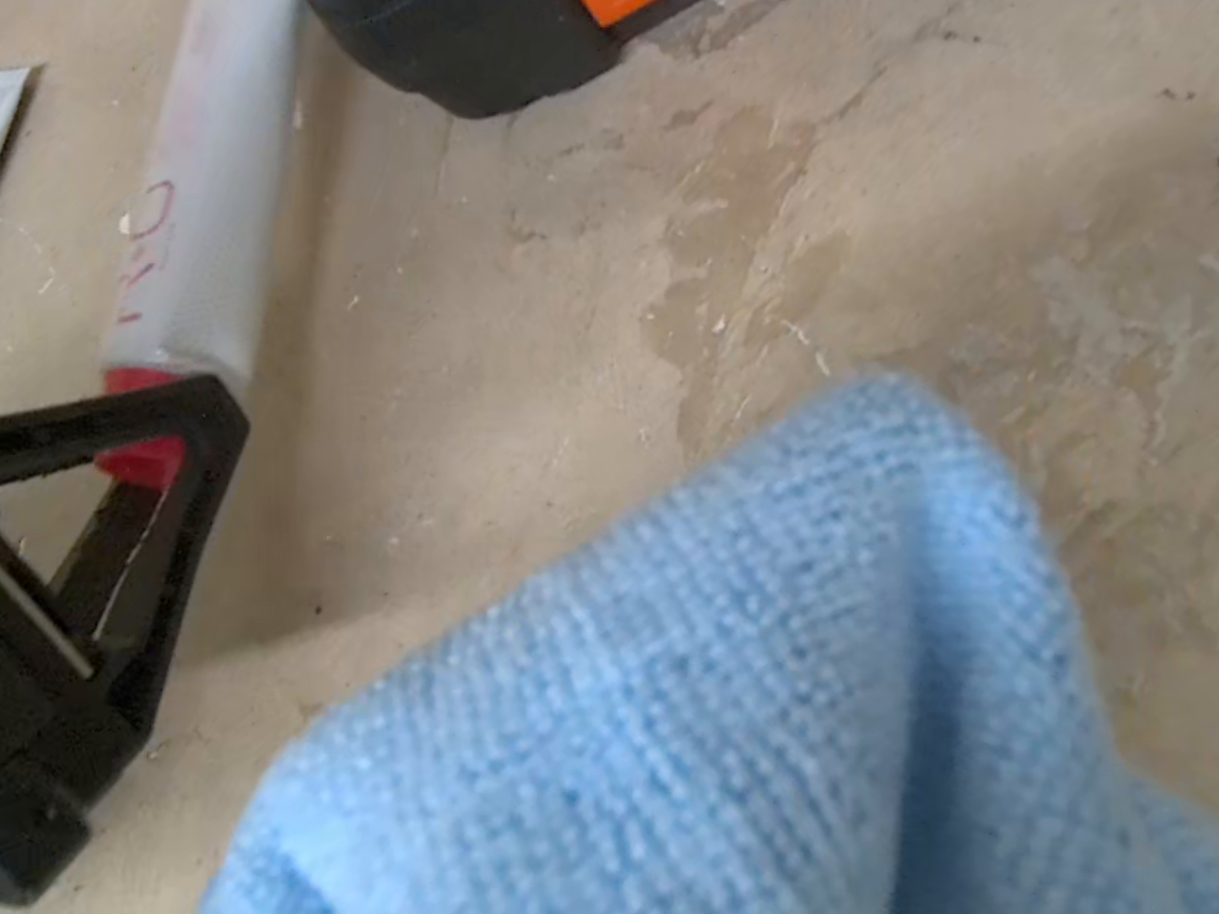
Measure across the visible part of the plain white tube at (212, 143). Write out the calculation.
Physical size ~ 3.2 cm
Edges: (154, 134), (288, 156)
Size in pixels = sqrt((288 - 154)**2 + (156 - 134)**2) = 136 px
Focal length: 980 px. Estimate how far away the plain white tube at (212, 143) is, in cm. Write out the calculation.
Distance from the camera = focal length * physical size / size in pixels = 980 * 3.2 / 136 = 23.1 cm
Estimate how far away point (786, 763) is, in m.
0.069
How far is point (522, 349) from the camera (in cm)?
23.6
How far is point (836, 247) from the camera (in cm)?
20.8
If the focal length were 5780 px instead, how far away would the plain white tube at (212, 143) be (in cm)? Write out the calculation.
Distance from the camera = focal length * physical size / size in pixels = 5780 * 3.2 / 136 = 136.0 cm
